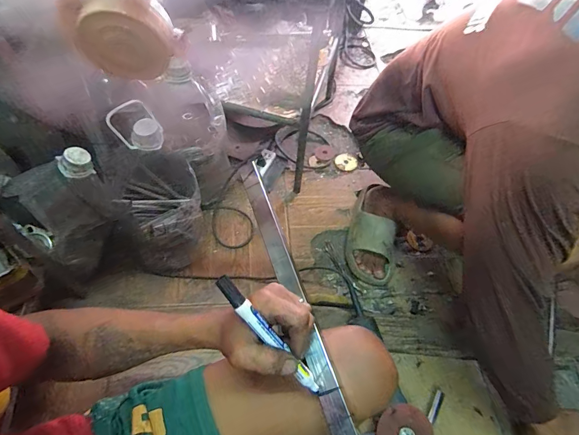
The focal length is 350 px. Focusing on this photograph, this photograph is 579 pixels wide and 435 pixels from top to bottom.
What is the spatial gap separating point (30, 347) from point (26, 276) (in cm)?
34.3

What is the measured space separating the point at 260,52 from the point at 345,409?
2.816 ft

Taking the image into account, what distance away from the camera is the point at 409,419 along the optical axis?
2.197ft

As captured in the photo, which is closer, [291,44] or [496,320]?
[496,320]

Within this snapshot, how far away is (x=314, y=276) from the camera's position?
89.1 cm

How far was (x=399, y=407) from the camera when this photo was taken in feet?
2.238

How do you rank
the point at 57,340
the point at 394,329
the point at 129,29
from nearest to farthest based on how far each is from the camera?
the point at 129,29, the point at 57,340, the point at 394,329

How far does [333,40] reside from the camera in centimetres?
101.4

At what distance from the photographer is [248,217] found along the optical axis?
95.7 centimetres

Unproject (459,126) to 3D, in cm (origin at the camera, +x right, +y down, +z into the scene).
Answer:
(28.5, -15.2, 59.7)

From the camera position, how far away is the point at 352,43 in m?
1.492

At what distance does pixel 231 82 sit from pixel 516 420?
3.172 ft

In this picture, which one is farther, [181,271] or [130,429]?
[181,271]

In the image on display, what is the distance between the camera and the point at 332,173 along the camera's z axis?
1083 millimetres

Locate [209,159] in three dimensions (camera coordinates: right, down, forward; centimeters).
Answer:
(-18.5, -13.4, 80.7)

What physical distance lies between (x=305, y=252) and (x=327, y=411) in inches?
22.30

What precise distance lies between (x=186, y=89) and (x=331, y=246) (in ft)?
1.712

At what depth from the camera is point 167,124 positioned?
0.772m

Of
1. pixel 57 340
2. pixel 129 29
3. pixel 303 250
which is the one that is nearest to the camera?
pixel 129 29

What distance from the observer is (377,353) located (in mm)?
420

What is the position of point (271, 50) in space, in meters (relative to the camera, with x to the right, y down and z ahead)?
(-0.050, -0.446, 0.939)

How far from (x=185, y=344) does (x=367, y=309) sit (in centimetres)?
53.3

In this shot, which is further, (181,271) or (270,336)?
(181,271)
